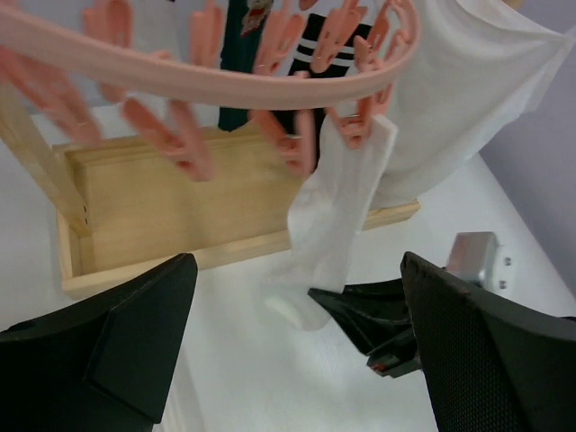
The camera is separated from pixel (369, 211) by 60.0 cm.
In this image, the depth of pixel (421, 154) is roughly 52.7 cm.
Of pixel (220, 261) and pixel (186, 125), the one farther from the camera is pixel (220, 261).
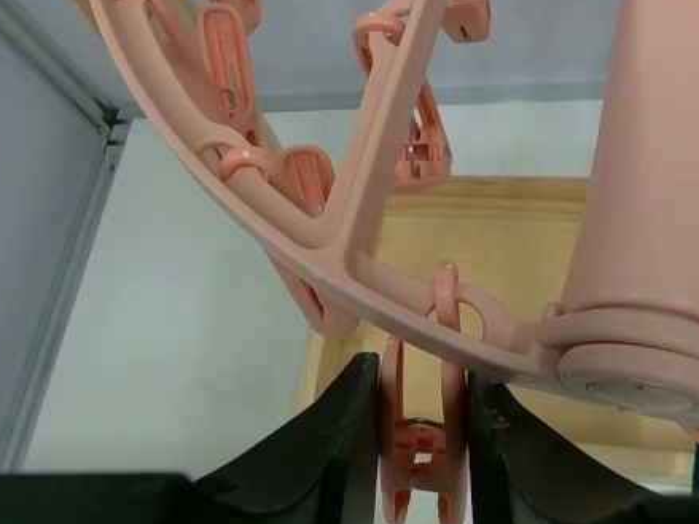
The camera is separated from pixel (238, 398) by 55.8 cm.
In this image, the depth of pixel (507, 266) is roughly 53.8 cm.
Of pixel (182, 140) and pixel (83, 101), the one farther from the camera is pixel (83, 101).
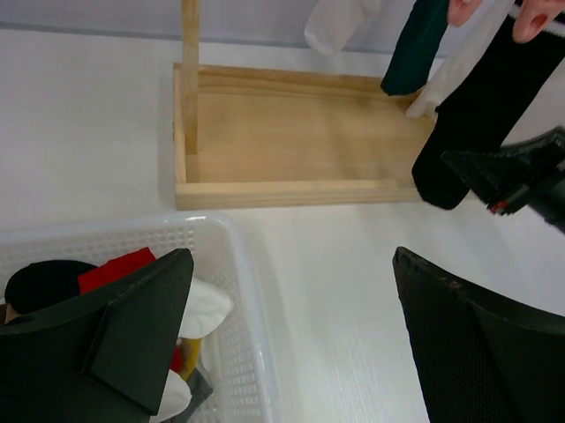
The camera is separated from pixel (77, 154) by 49.1 cm.
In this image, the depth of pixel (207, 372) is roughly 39.2 cm.
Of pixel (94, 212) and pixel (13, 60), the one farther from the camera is pixel (13, 60).
